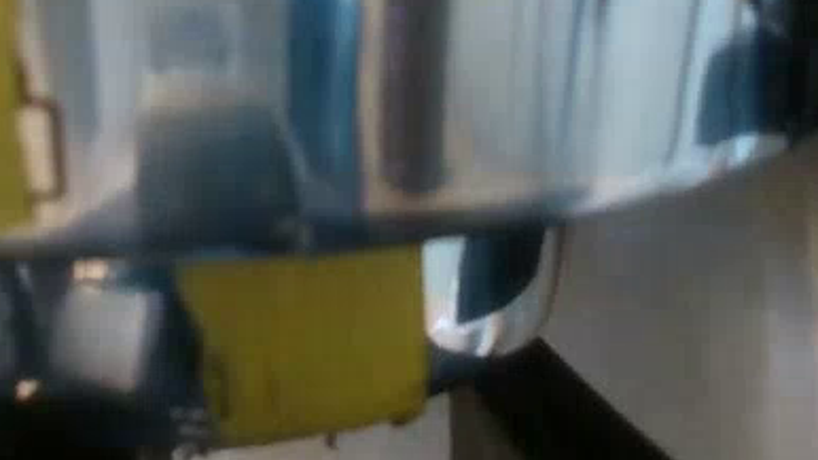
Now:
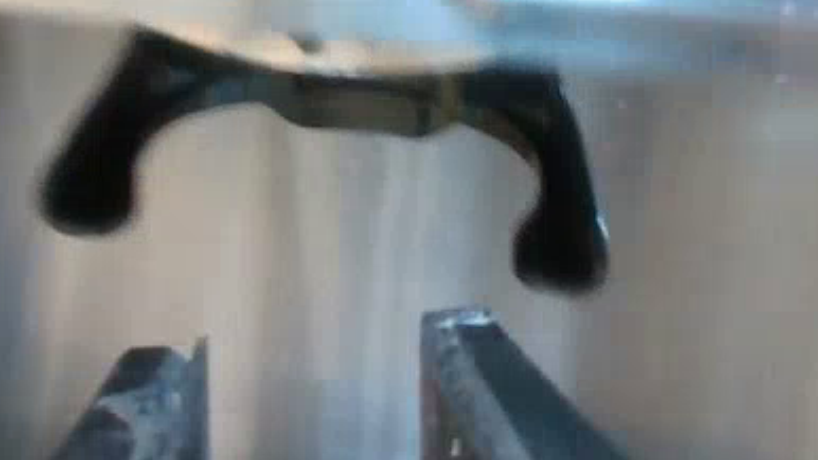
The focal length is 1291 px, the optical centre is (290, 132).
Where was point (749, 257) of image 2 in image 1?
out of view
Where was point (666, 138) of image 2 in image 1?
out of view
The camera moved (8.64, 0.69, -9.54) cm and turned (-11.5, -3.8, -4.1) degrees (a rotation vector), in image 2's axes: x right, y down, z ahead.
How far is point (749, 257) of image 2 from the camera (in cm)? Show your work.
Same point in image 1: out of view, so can't triangulate
Depth by eye ≈ 24.4 cm
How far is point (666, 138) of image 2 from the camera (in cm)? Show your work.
Same point in image 1: out of view, so can't triangulate
Depth by eye ≈ 23.9 cm
